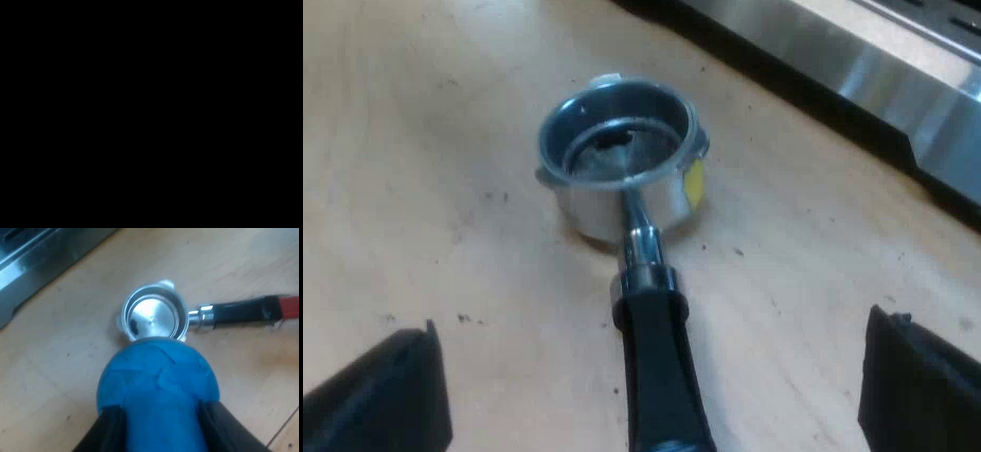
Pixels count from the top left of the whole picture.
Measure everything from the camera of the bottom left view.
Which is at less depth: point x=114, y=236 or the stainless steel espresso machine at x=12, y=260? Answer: the stainless steel espresso machine at x=12, y=260
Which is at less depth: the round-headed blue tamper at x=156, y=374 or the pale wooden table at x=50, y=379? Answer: the round-headed blue tamper
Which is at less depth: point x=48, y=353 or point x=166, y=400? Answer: point x=166, y=400
